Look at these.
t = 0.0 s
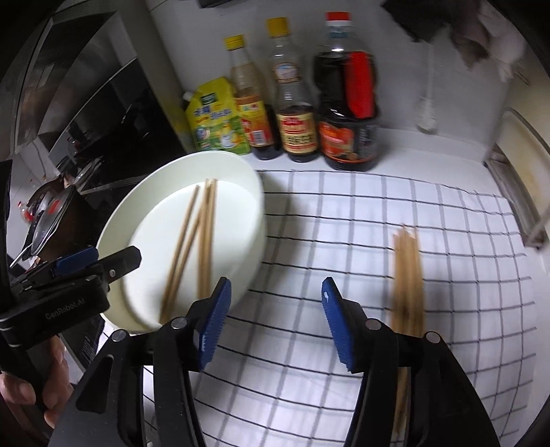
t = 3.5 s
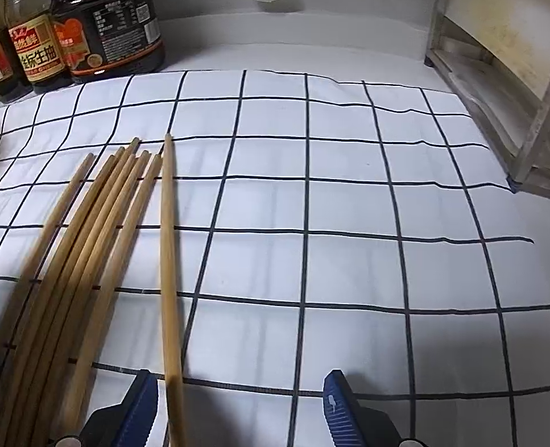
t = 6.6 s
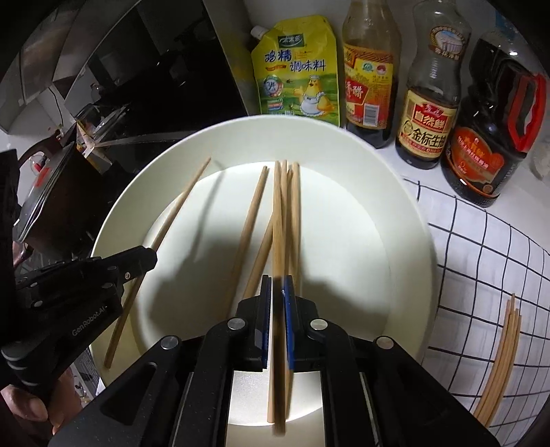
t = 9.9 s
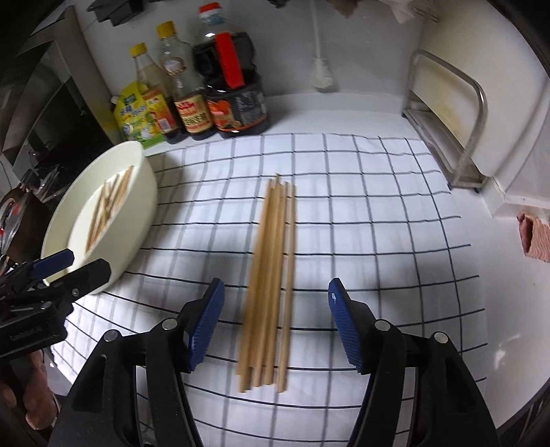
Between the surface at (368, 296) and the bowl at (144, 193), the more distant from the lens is the bowl at (144, 193).
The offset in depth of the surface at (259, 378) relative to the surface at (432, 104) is -6.7 cm.
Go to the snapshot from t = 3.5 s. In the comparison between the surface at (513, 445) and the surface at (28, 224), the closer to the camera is the surface at (513, 445).
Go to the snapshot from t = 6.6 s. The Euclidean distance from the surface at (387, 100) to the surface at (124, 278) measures 29.2 cm.
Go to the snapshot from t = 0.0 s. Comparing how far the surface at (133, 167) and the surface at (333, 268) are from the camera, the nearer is the surface at (333, 268).
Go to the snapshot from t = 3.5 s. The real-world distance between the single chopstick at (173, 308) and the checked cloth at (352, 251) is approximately 8.6 cm.
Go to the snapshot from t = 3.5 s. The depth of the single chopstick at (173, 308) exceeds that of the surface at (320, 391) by 2.3 cm.
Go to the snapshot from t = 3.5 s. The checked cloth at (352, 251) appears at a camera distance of 16.3 cm.
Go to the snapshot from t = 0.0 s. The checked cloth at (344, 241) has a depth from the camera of 25.9 cm.
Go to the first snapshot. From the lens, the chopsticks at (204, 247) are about 26.6 cm away.
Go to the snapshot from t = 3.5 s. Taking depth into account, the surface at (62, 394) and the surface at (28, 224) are 11.9 cm apart.
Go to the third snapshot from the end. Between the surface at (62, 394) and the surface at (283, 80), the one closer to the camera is the surface at (62, 394).
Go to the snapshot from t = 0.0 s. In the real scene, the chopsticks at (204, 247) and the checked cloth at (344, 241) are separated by 18.0 cm, point to point.
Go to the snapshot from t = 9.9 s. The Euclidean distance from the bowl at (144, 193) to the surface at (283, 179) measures 19.1 cm.
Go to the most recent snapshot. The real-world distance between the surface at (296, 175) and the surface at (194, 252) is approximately 16.5 cm.
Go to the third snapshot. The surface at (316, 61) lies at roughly 20.3 cm from the camera.
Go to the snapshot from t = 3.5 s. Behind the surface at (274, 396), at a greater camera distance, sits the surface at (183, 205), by 6.7 cm.
